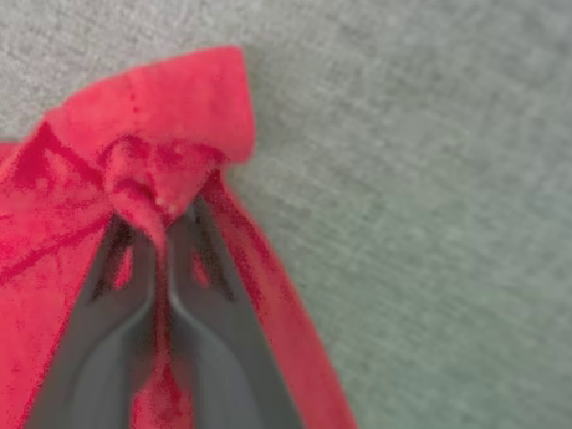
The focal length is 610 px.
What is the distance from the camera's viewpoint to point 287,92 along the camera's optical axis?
96 mm

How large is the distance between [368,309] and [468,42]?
4.4 cm

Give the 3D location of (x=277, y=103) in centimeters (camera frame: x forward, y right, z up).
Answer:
(9.6, -0.1, 1.8)

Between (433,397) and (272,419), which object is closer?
(272,419)

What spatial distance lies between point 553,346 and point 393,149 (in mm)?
39

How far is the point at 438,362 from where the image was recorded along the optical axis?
0.105m

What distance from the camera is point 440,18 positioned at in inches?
3.81

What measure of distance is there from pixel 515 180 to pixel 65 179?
0.228ft

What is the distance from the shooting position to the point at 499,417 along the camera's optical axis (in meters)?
0.107

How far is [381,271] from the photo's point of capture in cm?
10.1

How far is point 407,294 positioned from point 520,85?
0.036 meters

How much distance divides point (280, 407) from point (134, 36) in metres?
0.060

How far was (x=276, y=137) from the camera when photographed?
9.7 cm

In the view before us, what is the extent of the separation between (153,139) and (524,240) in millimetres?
59

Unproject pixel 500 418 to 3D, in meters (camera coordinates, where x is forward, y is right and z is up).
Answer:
(0.107, 0.033, -0.032)

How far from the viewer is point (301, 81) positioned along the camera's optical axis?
0.316 feet

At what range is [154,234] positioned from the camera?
8.5 cm

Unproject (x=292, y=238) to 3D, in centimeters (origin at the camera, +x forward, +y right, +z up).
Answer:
(10.0, 0.1, -0.4)

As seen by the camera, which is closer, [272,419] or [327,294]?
[272,419]

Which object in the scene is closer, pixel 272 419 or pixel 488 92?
pixel 272 419

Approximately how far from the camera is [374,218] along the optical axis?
0.328 feet
